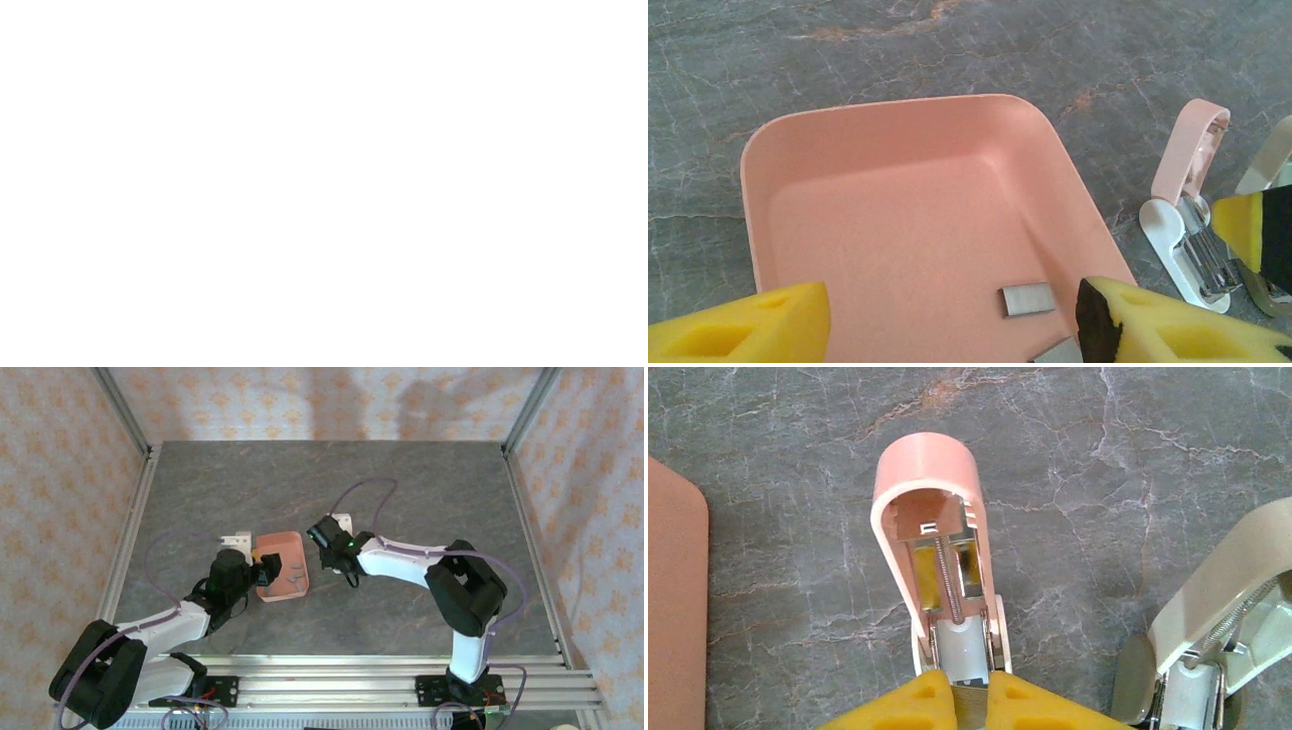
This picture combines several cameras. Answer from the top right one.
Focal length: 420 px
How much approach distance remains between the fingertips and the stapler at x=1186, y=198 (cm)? 12.5 centimetres
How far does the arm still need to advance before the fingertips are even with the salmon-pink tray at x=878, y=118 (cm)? 9.0 centimetres
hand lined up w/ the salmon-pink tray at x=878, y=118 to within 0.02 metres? no
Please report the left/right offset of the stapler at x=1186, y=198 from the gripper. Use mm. 128 millimetres right
